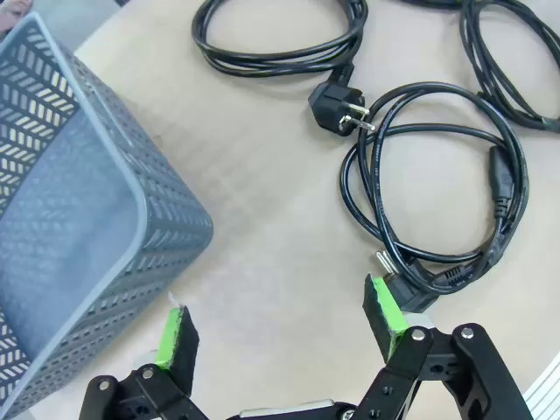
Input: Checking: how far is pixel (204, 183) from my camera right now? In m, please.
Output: 0.251 m
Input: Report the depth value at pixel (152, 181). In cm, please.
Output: 15.2 cm
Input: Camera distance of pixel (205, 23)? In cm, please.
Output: 25.6 cm
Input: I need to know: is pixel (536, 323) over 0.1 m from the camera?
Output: yep
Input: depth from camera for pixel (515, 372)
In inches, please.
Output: 8.3 in
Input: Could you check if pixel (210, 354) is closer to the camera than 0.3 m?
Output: yep
